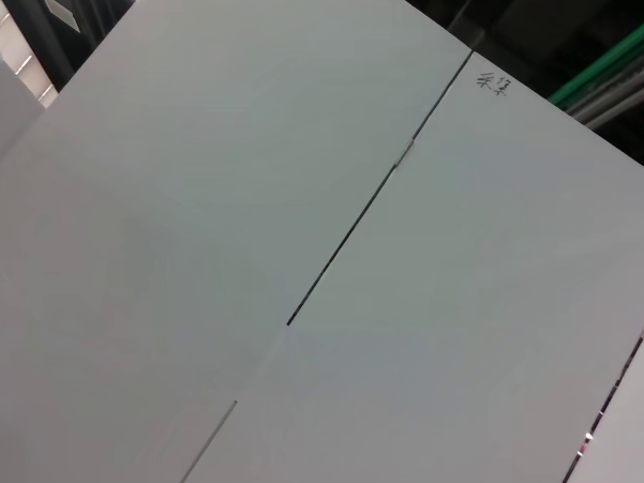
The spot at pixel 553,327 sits 806 mm from the camera.
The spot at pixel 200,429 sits 750 mm from the camera.
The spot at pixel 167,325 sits 763 mm from the camera.
